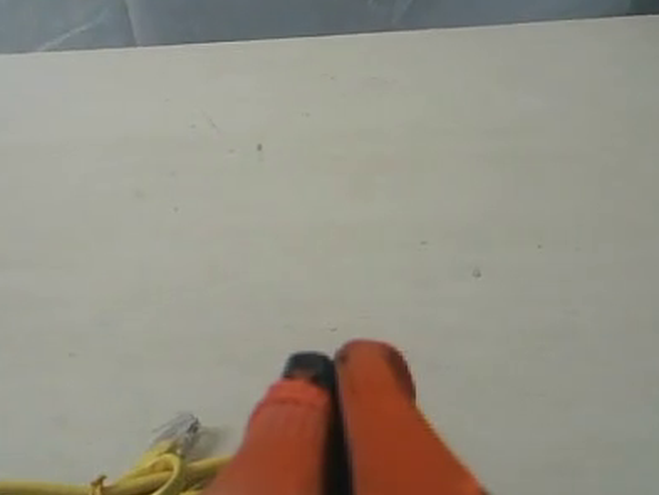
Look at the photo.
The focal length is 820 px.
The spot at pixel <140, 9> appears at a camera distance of 77.1 centimetres.
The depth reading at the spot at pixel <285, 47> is 64.5 centimetres.
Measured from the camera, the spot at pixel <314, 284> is 41.5 centimetres away.
